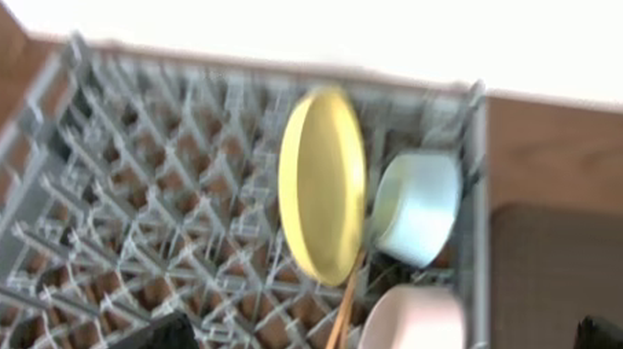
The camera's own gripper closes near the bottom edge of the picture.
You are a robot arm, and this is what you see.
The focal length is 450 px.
Relative to my fingertips, how far to the side is the yellow plate at (323, 184)?
[A] 5.4 centimeters to the left
[B] 5.4 centimeters to the right
A
Under 72 centimeters from my fingertips to the light blue bowl at (416, 204)?
[A] Yes
[B] No
A
alignment move for the chopsticks at (330, 345)?
[A] 4.8 centimeters to the left; 26.3 centimeters up
[B] 4.8 centimeters to the right; 26.3 centimeters down
[C] 4.8 centimeters to the left; 26.3 centimeters down
[D] 4.8 centimeters to the right; 26.3 centimeters up
C
What's the remaining forward stroke to the yellow plate at (323, 184)?
[A] 10.1 centimeters
[B] 17.9 centimeters
[C] 31.8 centimeters
[D] 56.2 centimeters
C
how far ahead of the gripper tips is the chopsticks at (330, 345) along its axis
[A] 52.1 centimeters
[B] 12.1 centimeters
[C] 108.1 centimeters
[D] 25.1 centimeters
D
